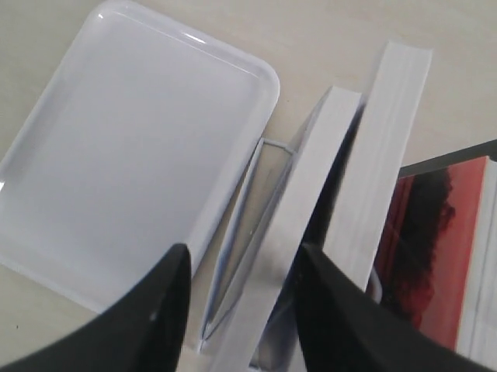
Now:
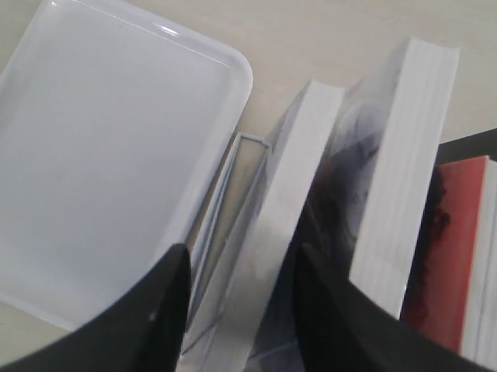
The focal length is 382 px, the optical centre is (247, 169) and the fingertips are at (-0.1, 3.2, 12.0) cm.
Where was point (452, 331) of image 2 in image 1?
[453, 307]
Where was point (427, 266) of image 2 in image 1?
[434, 252]
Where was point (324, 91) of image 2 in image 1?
[344, 97]
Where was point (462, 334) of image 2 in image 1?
[461, 314]
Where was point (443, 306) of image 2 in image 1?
[447, 286]
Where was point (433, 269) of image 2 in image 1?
[440, 255]
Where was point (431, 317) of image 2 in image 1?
[436, 297]
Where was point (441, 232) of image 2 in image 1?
[447, 224]
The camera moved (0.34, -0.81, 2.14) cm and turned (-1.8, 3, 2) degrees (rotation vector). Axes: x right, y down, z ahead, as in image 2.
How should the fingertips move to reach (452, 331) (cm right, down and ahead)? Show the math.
In image 1: (453, 307)
Lens distortion: small
With the camera's turn undone = (453, 307) rotated by (1.8, -3, -2) degrees = (430, 284)
Parallax in y = 284 - 331 = -47 px
Pixels from centre = 284 - 169 = 115 px
Depth = (focal length · move down - pixels from centre · move ahead) / parallax = (382 · (-0.81) - 115 · 2.14) / (-47) = (-309.42 - 246.1) / (-47) = -555.52 / (-47) = 11.8 cm
Right of the camera = (x - centre x) · depth / focal length = (452 - 247) · 11.8 / 382 = 6.3 cm
Down from the camera = (y - centre y) · depth / focal length = (331 - 169) · 11.8 / 382 = 5.0 cm
From the fingertips = (right, down, depth) - fingertips = (6.3, 5.0, 11.8) - (-0.1, 3.2, 12.0) = (6.4, 1.8, -0.2) cm
Between the fingers? no
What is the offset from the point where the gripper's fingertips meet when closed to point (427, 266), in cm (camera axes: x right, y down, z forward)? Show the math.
In image 1: (434, 252)
Lens distortion: small
With the camera's turn undone = (434, 252) rotated by (1.8, -3, -2) degrees = (411, 232)
Parallax in y = 232 - 266 = -34 px
Pixels from centre = 232 - 169 = 63 px
Depth = (focal length · move down - pixels from centre · move ahead) / parallax = (382 · (-0.81) - 63 · 2.14) / (-34) = (-309.42 - 134.82) / (-34) = -444.24 / (-34) = 13.1 cm
Right of the camera = (x - centre x) · depth / focal length = (427 - 247) · 13.1 / 382 = 6.2 cm
Down from the camera = (y - centre y) · depth / focal length = (266 - 169) · 13.1 / 382 = 3.3 cm
From the fingertips = (right, down, depth) - fingertips = (6.2, 3.3, 13.1) - (-0.1, 3.2, 12.0) = (6.3, 0.1, 1.1) cm
Between the fingers? no
